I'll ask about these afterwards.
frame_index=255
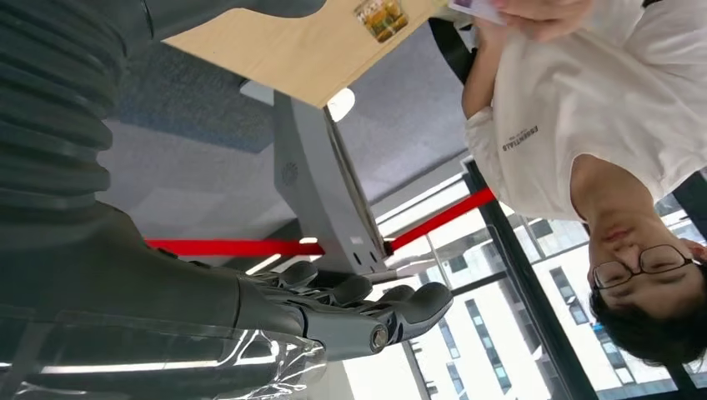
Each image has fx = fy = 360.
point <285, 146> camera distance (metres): 1.45
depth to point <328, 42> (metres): 0.54
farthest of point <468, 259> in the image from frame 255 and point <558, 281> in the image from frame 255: point <468, 259> in the image from frame 255
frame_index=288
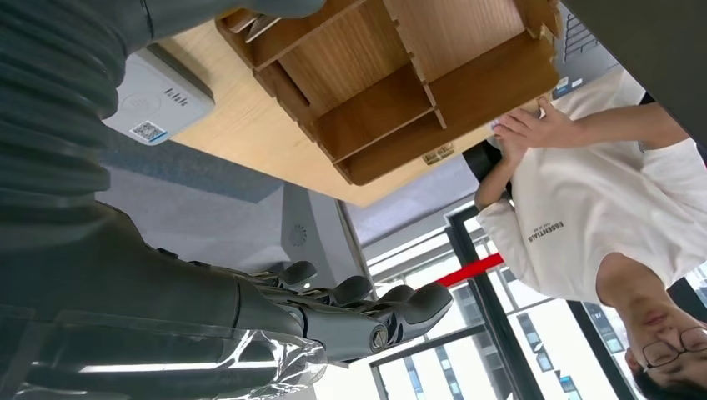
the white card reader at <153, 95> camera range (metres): 0.31
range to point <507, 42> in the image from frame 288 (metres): 0.31
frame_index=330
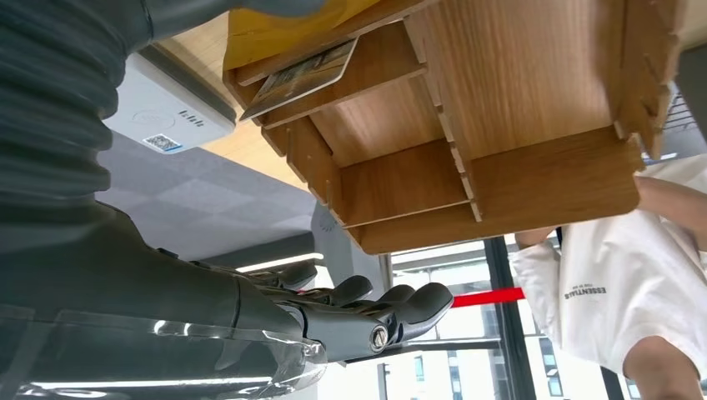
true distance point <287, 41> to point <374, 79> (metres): 0.05
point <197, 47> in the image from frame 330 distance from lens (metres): 0.26
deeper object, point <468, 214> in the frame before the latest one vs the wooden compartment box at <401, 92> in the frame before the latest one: point <468, 214> in the frame before the latest one
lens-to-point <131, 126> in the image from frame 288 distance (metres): 0.33
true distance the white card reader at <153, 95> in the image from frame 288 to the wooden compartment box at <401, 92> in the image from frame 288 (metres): 0.21
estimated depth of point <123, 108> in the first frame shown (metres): 1.56
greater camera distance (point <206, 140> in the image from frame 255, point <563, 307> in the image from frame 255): point <563, 307> in the image from frame 255
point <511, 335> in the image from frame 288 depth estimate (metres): 3.19
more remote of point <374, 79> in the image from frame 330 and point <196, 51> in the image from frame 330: point <196, 51> in the image from frame 330
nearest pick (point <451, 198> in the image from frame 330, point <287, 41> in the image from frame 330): point <287, 41> in the image from frame 330
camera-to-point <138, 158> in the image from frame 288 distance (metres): 1.60
